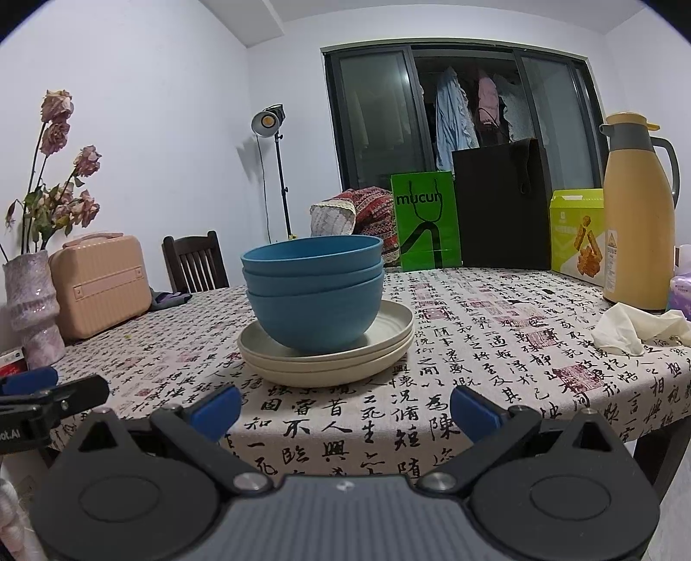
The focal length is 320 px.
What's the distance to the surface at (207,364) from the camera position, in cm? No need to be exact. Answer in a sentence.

The distance between the lens and the surface at (207,364) is 42 centimeters.

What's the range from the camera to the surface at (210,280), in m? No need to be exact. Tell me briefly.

The depth of the surface at (210,280) is 1.50 meters.

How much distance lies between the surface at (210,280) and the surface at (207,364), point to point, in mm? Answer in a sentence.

The direct distance between the surface at (210,280) and the surface at (207,364) works out to 1210 millimeters.

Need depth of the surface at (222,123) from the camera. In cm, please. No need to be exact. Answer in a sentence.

Along the camera's viewing axis, the surface at (222,123) is 169 centimeters out.

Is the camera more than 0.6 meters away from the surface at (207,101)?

Yes.

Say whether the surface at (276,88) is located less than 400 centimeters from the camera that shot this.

Yes.

